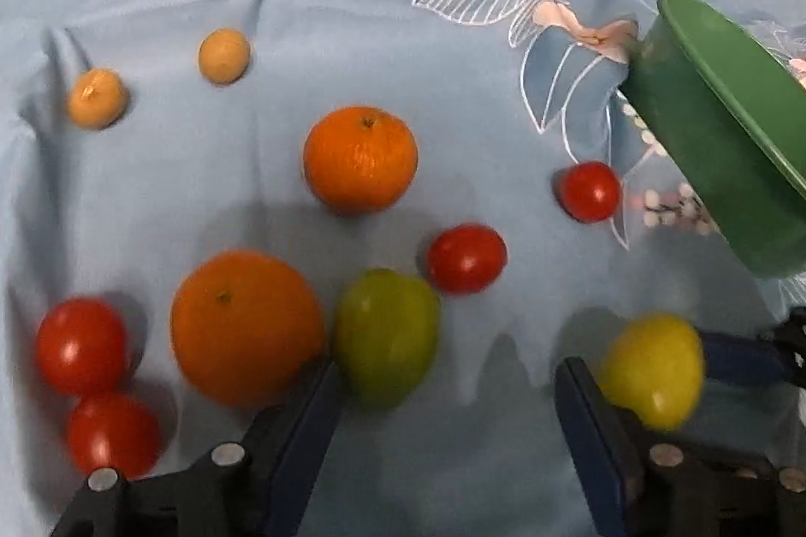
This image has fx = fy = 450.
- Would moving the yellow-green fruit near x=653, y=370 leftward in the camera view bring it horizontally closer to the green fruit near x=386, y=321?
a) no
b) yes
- b)
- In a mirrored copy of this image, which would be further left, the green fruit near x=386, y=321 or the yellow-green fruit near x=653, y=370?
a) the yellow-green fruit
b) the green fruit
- a)
